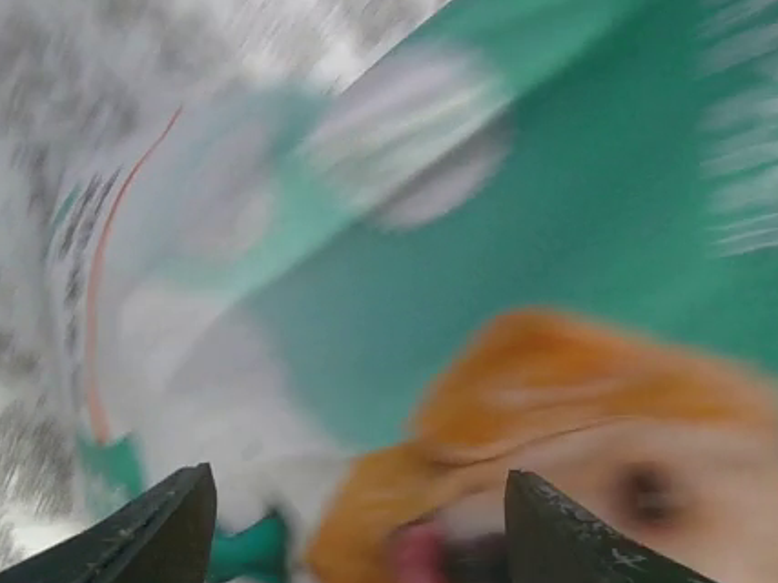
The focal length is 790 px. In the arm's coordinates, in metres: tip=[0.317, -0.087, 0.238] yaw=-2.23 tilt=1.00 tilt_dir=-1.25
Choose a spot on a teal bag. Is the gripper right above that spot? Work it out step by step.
Teal bag: at (684, 254)
Going straight down, the gripper lands at: (115, 415)
Gap right in the image: about 0.048 m
Gap up in the image: about 0.043 m
Image right, in the arm's axes = (cos(yaw), sin(yaw)) = (cos(-2.23), sin(-2.23)) = (-0.612, -0.790)
Image up, in the arm's axes = (-sin(yaw), cos(yaw)) = (0.790, -0.612)
Move = gap right * image right + gap up * image up = 0.048 * (-0.612, -0.790) + 0.043 * (0.790, -0.612) = (0.005, -0.064) m
Goal = tip + move = (0.317, -0.087) + (0.005, -0.064) = (0.322, -0.151) m
Distance to move = sqrt(0.005^2 + (-0.064)^2) = 0.064 m
Lined up (within 0.02 m)? 0.064 >= 0.02, so no
